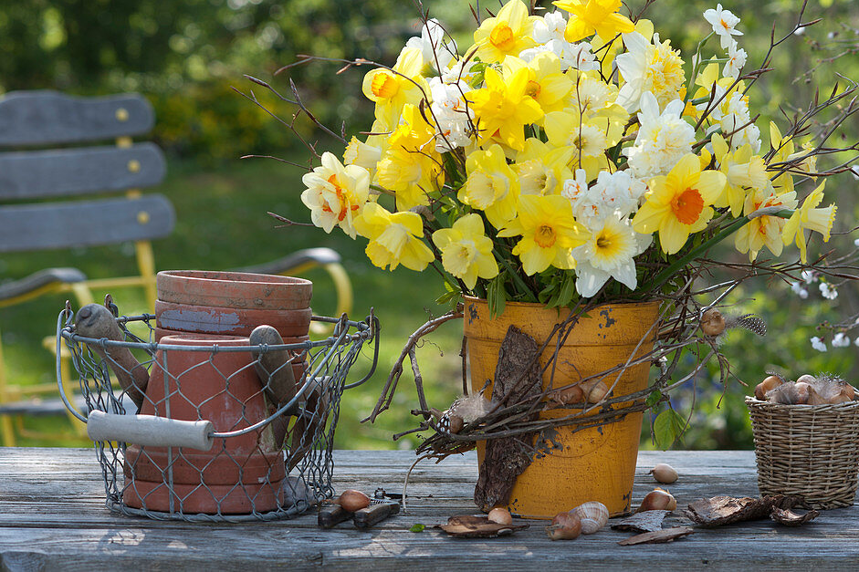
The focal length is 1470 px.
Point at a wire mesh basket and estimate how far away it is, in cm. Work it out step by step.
Position in the image: (214, 418)
Endpoints: (67, 405), (338, 418)
Apparent size = sqrt((338 - 67)**2 + (418 - 405)**2) = 271 px
Real size ~ 24.2 cm
Depth = focal length * real size / apparent size = 1470 * 24.2 / 271 = 131.3 cm
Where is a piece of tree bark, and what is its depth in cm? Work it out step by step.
Position in the image: (506, 394)
Endpoints: (492, 507), (522, 332)
Apparent size = sqrt((522 - 492)**2 + (507 - 332)**2) = 178 px
Real size ~ 15.7 cm
Depth = focal length * real size / apparent size = 1470 * 15.7 / 178 = 129.7 cm
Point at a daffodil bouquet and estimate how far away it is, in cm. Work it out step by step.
Position in the image: (566, 156)
Endpoints: (305, 176), (811, 152)
Apparent size = sqrt((811 - 305)**2 + (176 - 152)**2) = 507 px
Real size ~ 43.6 cm
Depth = focal length * real size / apparent size = 1470 * 43.6 / 507 = 126.4 cm
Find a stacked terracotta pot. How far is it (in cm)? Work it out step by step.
Position in the image: (216, 391)
Endpoints: (193, 512), (236, 273)
Apparent size = sqrt((236 - 193)**2 + (512 - 273)**2) = 243 px
Real size ~ 21.6 cm
Depth = focal length * real size / apparent size = 1470 * 21.6 / 243 = 130.7 cm
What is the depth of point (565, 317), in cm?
129.3
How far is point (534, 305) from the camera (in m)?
1.293
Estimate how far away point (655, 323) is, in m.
1.309
